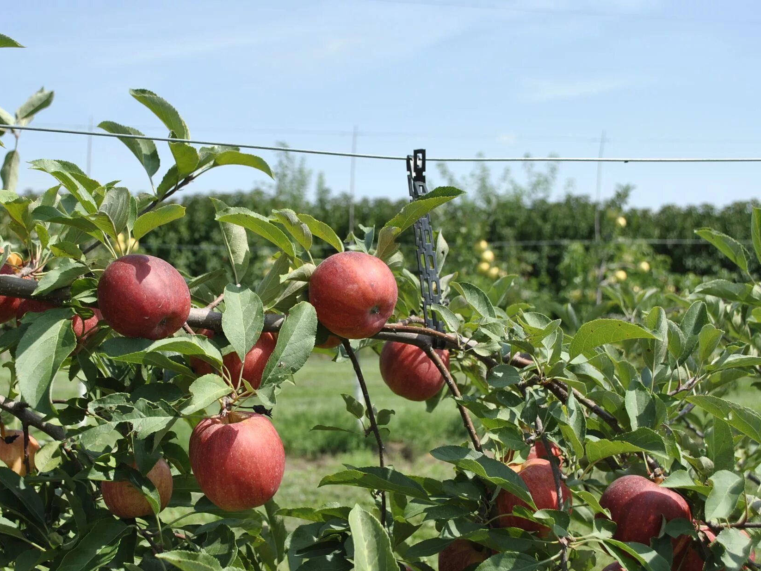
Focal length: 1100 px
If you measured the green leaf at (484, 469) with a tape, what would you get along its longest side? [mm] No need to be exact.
Roughly 82 millimeters.
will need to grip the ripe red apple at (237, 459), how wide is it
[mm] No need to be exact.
Roughly 78 millimeters.
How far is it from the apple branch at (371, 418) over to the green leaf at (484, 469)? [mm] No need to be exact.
Roughly 174 millimeters.
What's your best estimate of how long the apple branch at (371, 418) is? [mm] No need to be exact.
Roughly 171 millimeters.
